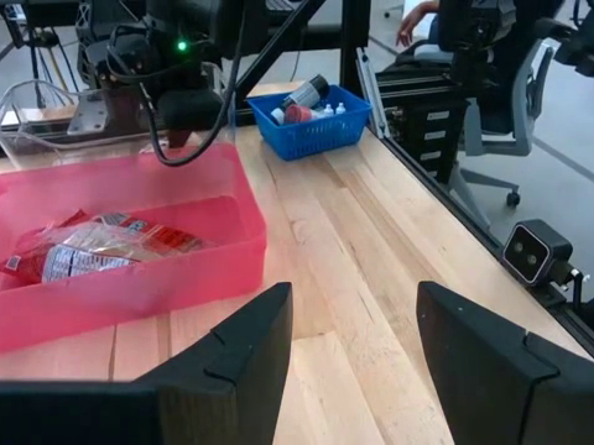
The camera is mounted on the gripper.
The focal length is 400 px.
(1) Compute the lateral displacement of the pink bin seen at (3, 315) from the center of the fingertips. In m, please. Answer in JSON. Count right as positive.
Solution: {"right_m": -0.240}
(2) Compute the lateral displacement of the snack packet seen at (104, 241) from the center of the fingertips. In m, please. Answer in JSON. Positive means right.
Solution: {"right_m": -0.208}
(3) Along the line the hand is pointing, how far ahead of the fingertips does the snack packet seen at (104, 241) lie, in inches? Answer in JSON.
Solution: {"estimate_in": 9.4}
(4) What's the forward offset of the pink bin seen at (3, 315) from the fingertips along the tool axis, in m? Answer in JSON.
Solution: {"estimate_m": 0.149}
